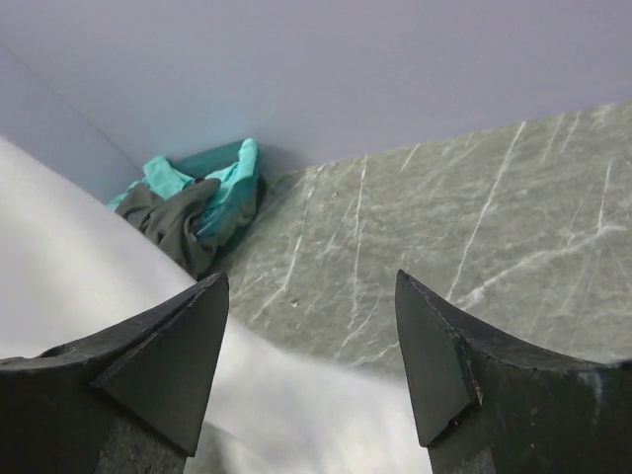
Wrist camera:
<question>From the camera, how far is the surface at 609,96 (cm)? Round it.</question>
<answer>47 cm, roughly.</answer>
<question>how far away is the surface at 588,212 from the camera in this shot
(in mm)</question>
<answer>396 mm.</answer>
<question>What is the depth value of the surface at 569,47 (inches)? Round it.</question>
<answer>Around 17 in.</answer>
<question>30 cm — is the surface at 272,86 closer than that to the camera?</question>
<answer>No</answer>
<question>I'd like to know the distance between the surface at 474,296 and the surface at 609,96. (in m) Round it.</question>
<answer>approx 0.31 m</answer>
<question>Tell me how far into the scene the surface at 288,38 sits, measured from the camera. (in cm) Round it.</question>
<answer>Maybe 54 cm.</answer>
